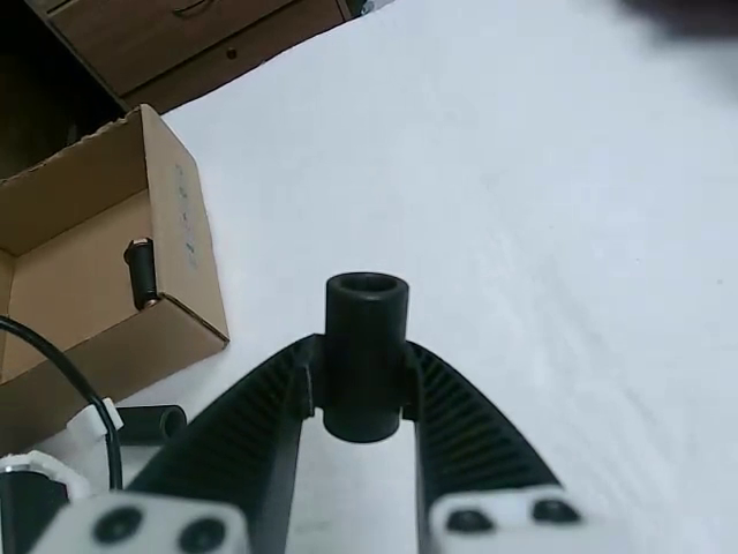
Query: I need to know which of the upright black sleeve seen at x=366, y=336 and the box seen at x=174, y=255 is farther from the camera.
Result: box
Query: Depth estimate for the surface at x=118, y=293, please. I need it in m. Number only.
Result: 0.315
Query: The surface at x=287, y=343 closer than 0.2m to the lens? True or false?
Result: False
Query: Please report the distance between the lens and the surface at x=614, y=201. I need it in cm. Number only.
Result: 24.4
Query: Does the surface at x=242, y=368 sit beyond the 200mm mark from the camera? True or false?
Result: True
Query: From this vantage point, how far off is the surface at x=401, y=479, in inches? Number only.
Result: 8.2
